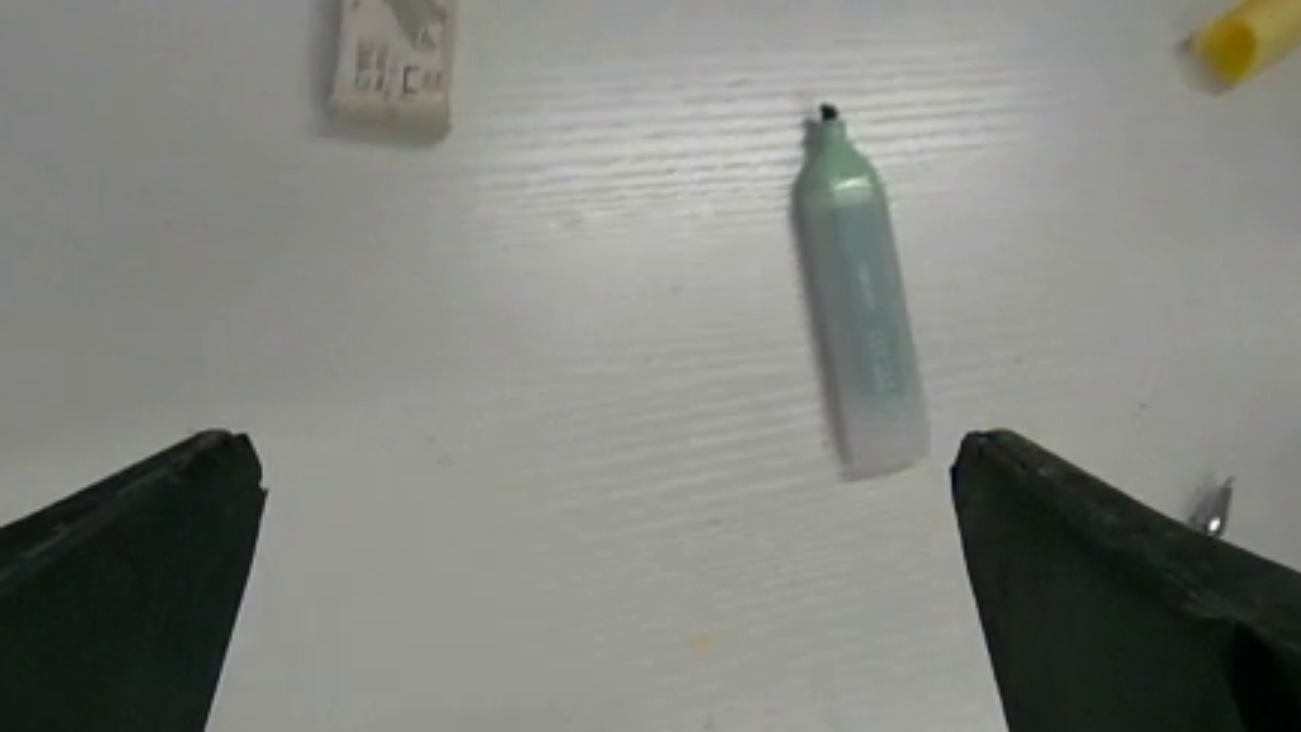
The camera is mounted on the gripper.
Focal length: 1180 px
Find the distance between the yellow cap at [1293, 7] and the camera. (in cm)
36.1 cm.
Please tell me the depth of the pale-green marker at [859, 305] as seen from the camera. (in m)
0.327 m.
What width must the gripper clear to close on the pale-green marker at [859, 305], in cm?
2.5 cm.
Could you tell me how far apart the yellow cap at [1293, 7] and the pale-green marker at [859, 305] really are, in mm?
172 mm.
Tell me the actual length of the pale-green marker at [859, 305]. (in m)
0.104 m.
